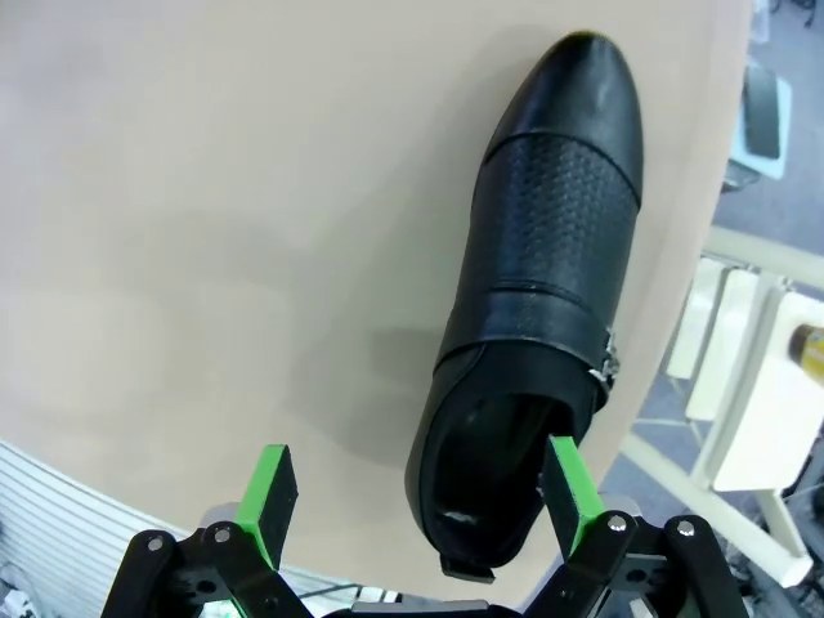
Width of the black shiny leather dress shoe located at (524, 367) please. I need it in mm. Just the number. -> 69
